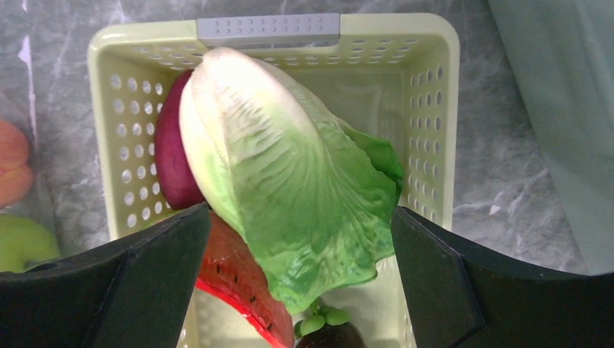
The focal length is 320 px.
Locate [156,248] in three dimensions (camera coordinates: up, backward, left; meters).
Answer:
(-0.024, -0.099, 0.049)

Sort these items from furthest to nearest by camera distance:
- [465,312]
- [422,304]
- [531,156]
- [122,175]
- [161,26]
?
[531,156], [122,175], [161,26], [422,304], [465,312]

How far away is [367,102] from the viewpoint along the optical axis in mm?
256

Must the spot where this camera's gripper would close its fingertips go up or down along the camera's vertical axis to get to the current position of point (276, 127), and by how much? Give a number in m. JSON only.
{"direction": "up", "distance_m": 0.043}

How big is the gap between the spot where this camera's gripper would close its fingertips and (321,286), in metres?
0.053

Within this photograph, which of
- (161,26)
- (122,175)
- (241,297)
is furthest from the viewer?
(241,297)

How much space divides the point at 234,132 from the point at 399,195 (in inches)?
5.29

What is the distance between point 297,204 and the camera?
6.72 inches

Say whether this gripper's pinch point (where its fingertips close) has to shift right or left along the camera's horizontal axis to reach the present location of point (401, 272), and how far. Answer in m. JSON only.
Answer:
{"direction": "right", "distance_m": 0.043}

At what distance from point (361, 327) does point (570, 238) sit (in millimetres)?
200

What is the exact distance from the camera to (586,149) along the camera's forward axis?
0.191 meters

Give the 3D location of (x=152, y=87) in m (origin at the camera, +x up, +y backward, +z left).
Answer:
(0.061, -0.225, 0.116)

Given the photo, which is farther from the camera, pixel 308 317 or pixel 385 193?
pixel 308 317

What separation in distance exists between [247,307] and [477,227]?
203mm

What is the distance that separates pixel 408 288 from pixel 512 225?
200 mm

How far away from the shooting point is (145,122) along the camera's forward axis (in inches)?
8.64

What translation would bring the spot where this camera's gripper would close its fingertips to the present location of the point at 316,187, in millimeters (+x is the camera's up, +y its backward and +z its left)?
(10, -27, -8)

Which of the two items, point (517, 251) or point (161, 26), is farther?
point (517, 251)

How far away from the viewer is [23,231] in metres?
0.249

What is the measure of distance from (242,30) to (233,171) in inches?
3.07

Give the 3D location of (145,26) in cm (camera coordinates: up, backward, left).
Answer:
(8.2, -17.5, 9.4)

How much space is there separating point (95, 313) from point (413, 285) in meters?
0.099

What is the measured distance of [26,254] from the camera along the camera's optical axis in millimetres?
247

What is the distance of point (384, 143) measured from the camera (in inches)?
8.88

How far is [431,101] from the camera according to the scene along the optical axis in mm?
198

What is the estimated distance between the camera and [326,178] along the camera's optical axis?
0.587ft

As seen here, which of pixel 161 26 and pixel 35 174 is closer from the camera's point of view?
pixel 161 26
